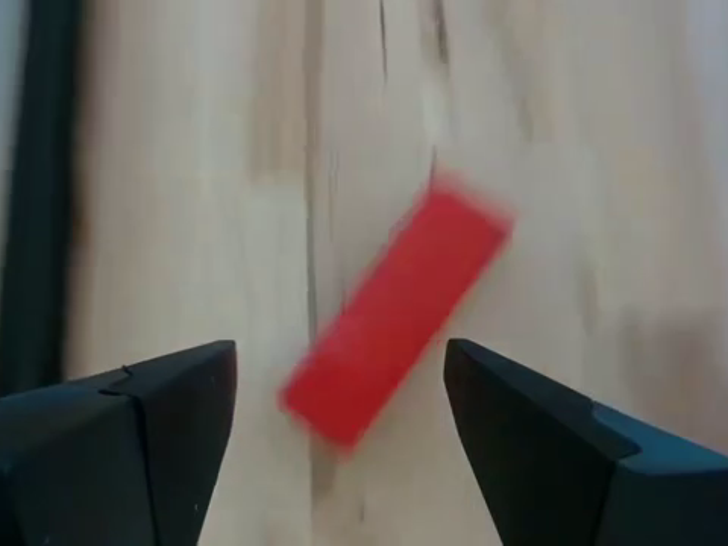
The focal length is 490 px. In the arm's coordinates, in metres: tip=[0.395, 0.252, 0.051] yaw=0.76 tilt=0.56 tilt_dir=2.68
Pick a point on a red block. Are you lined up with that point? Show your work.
Red block: at (357, 364)
Where the gripper would land: (359, 363)
Gap right in the image ≈ -0.001 m
Gap up in the image ≈ -0.001 m
Image right, in the arm's axes = (cos(yaw), sin(yaw)) = (cos(0.76), sin(0.76)) = (0.725, 0.689)
Image up, in the arm's axes = (-sin(yaw), cos(yaw)) = (-0.689, 0.725)
Move = gap right · image right + gap up · image up = -0.001 · (0.725, 0.689) + (-0.001) · (-0.689, 0.725) = (0.000, -0.001) m
Target = tip + move = (0.395, 0.252) + (0.000, -0.001) = (0.395, 0.251) m
Distance to move = √(0.000² + (-0.001)²) = 0.001 m
Lined up (within 0.02 m)? 0.001 < 0.02, so yes
